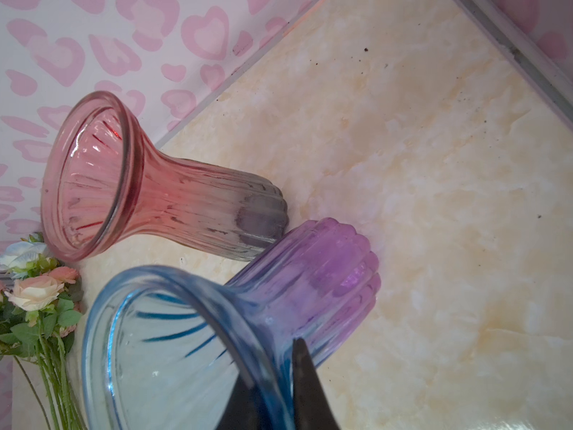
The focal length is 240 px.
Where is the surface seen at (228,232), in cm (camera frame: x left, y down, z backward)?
(5.5, 1.6, -22.5)

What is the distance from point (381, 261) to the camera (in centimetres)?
26.3

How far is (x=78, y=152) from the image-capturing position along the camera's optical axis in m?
0.16

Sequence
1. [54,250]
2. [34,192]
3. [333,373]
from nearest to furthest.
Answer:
[54,250], [333,373], [34,192]

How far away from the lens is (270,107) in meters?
0.35

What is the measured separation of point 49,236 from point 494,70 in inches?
15.67

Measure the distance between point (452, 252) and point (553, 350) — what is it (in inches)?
3.71

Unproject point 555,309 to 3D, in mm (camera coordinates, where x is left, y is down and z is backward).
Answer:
(-218, 71, -206)

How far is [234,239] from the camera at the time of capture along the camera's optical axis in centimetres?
23.6

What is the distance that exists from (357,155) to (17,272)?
689mm

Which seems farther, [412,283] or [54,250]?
[412,283]

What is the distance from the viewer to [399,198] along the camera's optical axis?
0.872 ft

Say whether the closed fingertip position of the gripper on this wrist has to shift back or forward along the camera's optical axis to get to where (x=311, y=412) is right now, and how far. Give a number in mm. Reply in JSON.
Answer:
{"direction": "back", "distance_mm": 33}

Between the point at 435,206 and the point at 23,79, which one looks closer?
the point at 435,206

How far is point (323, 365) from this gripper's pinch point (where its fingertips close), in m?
0.21

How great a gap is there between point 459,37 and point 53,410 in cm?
83.6

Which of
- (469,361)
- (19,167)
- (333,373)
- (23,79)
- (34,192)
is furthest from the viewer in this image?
(34,192)

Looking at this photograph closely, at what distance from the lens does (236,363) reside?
0.07 m

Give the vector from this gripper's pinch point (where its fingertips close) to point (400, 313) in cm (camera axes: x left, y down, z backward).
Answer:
(-12.1, 4.2, -15.5)

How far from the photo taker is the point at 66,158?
16.1cm

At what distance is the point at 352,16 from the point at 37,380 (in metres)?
0.92

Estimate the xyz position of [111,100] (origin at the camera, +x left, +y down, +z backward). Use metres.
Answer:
(0.100, -0.061, -0.133)

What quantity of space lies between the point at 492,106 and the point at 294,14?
301 millimetres

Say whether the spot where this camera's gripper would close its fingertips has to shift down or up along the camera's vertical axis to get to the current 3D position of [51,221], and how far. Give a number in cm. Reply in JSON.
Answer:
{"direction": "up", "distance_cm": 4.7}

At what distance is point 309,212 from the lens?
1.001 feet

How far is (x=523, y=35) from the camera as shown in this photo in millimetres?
284

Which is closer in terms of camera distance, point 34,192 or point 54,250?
point 54,250
